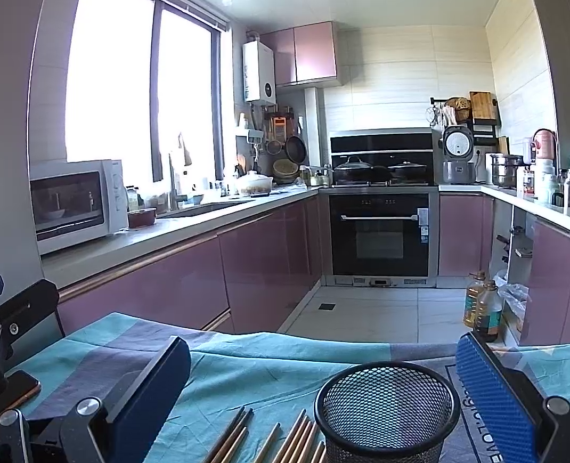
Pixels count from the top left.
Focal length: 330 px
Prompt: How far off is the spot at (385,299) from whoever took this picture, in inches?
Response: The camera is 89 inches from the spot at (385,299).

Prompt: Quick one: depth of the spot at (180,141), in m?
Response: That's 1.55 metres.

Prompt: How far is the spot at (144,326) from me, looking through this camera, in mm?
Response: I'd estimate 517 millimetres.

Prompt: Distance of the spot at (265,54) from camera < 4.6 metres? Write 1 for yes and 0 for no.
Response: 1

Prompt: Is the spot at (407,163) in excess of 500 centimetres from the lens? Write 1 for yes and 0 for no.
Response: 0

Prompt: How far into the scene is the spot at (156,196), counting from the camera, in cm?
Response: Approximately 159 centimetres.

